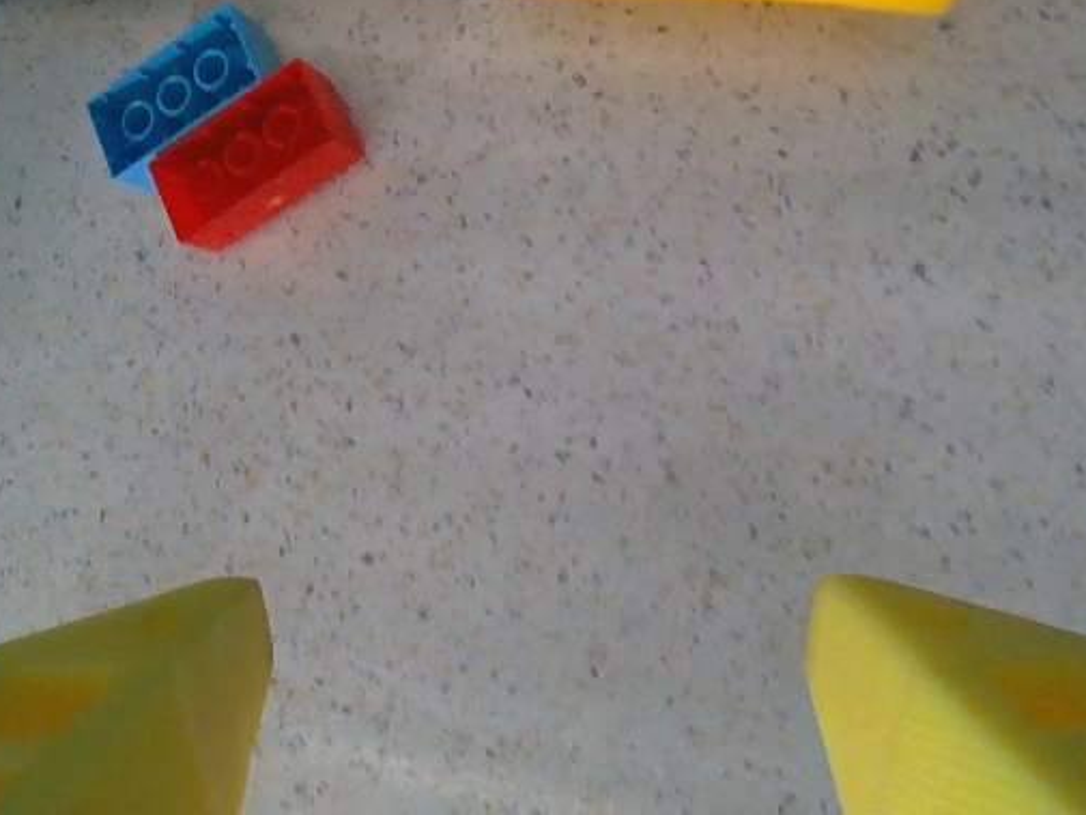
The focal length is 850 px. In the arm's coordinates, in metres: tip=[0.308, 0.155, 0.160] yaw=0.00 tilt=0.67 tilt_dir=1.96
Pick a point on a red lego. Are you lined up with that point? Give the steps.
Red lego: pixel (259, 153)
Spot straight below the gripper: (689, 508)
Offset right in the picture ≈ -0.126 m
Offset up in the picture ≈ 0.109 m
Picture right, in the arm's axes = (cos(yaw), sin(yaw)) = (cos(0.00), sin(0.00)) = (1.000, 0.000)
Picture up, in the arm's axes = (-sin(yaw), cos(yaw)) = (0.000, 1.000)
Move = offset right * picture right + offset up * picture up = -0.126 * (1.000, 0.000) + 0.109 * (0.000, 1.000) = (-0.126, 0.109) m
Goal = tip + move = (0.308, 0.155) + (-0.126, 0.109) = (0.182, 0.264) m
Distance to move = sqrt((-0.126)^2 + 0.109^2) = 0.167 m
Lined up (within 0.02 m)? 0.167 >= 0.02, so no
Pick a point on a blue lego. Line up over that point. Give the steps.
Blue lego: pixel (173, 99)
Spot straight below the gripper: (689, 508)
Offset right in the picture ≈ -0.163 m
Offset up in the picture ≈ 0.134 m
Picture right, in the arm's axes = (cos(yaw), sin(yaw)) = (cos(0.00), sin(0.00)) = (1.000, 0.000)
Picture up, in the arm's axes = (-sin(yaw), cos(yaw)) = (0.000, 1.000)
Move = offset right * picture right + offset up * picture up = -0.163 * (1.000, 0.000) + 0.134 * (0.000, 1.000) = (-0.163, 0.134) m
Goal = tip + move = (0.308, 0.155) + (-0.163, 0.134) = (0.145, 0.289) m
Distance to move = sqrt((-0.163)^2 + 0.134^2) = 0.211 m
Already lined up (within 0.02 m)? 0.211 >= 0.02, so no
